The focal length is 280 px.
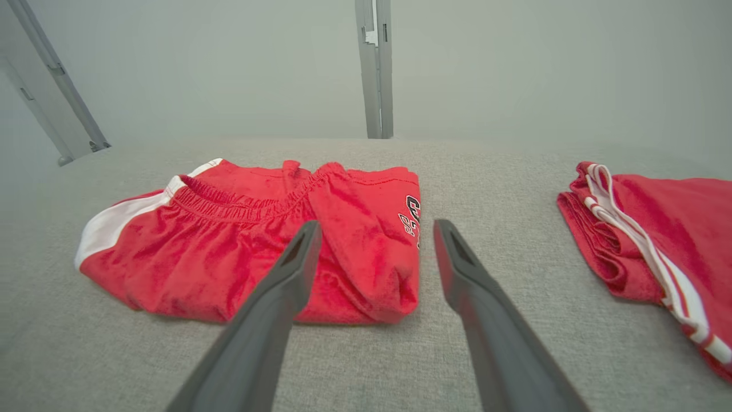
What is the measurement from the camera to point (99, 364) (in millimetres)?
184

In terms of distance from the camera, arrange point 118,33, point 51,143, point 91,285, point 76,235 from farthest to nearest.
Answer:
point 51,143 > point 118,33 > point 76,235 > point 91,285

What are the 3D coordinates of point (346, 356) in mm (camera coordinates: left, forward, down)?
(12, 172, 93)

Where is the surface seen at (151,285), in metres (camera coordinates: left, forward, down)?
(0.153, 0.197, 0.058)

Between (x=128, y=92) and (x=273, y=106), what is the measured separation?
497 millimetres

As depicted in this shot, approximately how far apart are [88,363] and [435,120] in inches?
28.86

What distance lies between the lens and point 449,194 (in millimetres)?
294

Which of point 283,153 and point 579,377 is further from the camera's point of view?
point 283,153

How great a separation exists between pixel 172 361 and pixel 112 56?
1027mm

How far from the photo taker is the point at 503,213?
0.26m

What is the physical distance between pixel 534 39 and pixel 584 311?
24.06 inches

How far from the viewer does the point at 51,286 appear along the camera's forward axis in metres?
0.24

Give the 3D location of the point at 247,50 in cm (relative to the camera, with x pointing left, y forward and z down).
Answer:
(29.9, 70.6, -39.3)

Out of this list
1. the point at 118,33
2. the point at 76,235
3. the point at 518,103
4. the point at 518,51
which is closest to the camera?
the point at 76,235

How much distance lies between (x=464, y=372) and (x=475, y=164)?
249 millimetres

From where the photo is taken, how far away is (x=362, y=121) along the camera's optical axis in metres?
0.76

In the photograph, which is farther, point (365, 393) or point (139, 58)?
point (139, 58)

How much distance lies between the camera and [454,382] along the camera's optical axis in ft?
0.52

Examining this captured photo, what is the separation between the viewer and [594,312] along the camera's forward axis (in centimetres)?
18.2

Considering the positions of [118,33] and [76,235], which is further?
[118,33]

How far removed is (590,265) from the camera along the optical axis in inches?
8.17

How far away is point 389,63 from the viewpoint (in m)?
0.67

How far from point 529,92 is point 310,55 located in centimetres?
52.2
